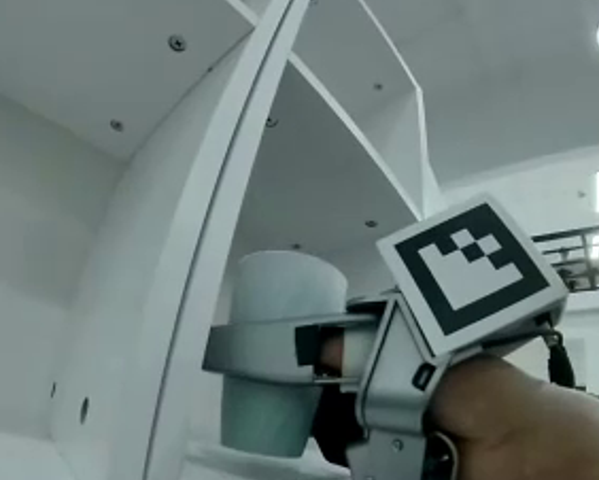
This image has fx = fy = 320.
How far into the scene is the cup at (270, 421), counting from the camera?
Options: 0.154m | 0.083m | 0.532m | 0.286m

0.154m

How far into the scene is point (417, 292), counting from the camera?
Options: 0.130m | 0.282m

0.130m

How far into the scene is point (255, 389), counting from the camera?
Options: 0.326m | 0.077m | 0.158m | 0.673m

0.158m

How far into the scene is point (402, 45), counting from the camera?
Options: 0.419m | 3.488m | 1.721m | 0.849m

3.488m

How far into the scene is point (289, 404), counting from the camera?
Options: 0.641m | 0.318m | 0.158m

0.158m

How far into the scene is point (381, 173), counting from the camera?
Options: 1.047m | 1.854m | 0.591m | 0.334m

0.334m

